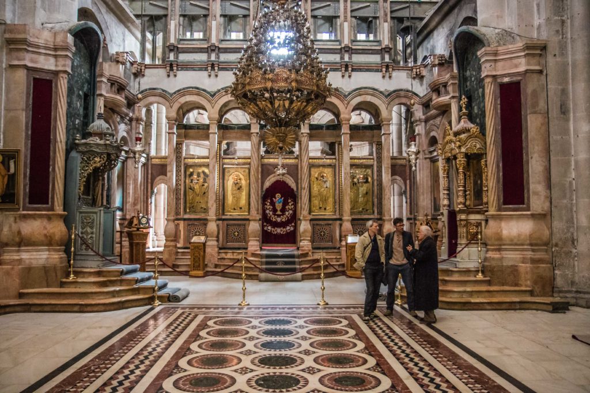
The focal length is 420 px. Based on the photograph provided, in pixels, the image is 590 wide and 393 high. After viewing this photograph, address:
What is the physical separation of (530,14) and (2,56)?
9757 millimetres

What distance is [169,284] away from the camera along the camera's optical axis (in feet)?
33.6

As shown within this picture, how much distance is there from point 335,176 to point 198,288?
674 centimetres

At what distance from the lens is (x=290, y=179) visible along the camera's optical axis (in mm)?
14922

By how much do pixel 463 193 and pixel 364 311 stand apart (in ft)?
12.7

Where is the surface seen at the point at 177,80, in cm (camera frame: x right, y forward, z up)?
(-383, 1383, 378)

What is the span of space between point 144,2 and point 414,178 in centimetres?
1211

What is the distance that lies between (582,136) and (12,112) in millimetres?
10133

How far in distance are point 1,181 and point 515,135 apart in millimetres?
9232

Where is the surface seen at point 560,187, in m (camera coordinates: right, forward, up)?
(4.83, 7.71, 0.16)

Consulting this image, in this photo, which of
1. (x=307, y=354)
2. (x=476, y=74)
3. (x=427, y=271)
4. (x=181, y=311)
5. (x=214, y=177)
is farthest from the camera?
(x=214, y=177)

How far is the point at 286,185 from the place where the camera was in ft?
49.8

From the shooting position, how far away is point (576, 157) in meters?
7.64

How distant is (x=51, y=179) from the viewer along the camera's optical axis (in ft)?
25.3

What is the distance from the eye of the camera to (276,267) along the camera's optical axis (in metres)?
11.8

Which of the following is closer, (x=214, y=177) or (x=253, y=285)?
(x=253, y=285)

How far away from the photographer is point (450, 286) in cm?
764

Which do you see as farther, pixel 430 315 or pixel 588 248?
pixel 588 248

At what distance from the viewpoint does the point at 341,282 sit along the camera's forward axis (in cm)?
1110

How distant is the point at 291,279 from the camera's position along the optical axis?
11.2m

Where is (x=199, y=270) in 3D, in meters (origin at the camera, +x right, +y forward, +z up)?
(-2.74, 12.08, -2.10)

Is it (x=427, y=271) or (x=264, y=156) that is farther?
(x=264, y=156)

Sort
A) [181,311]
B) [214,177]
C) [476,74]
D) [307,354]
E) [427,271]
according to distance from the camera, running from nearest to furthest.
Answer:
1. [307,354]
2. [427,271]
3. [181,311]
4. [476,74]
5. [214,177]
